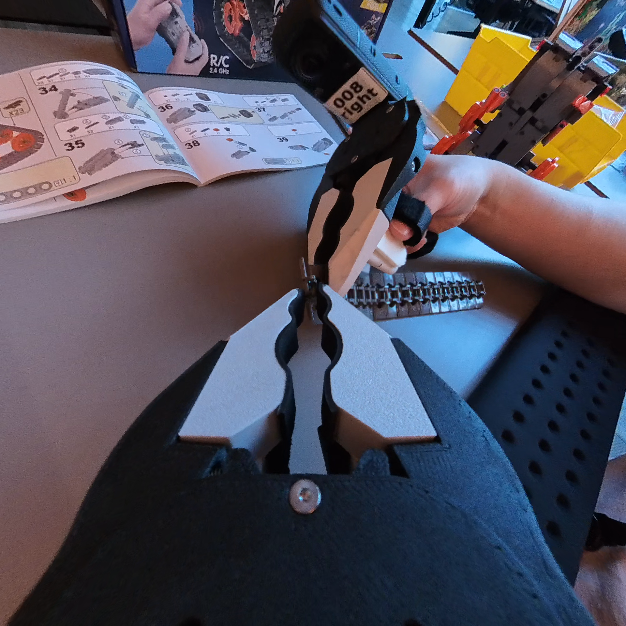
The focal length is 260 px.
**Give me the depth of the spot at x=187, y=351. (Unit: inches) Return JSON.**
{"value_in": 6.4}

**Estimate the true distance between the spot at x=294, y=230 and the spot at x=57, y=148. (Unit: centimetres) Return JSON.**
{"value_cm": 17.6}

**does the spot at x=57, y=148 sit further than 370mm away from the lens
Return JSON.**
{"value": false}

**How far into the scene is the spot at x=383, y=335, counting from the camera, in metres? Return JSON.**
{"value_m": 0.097}

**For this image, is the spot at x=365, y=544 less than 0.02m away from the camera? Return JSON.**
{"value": false}

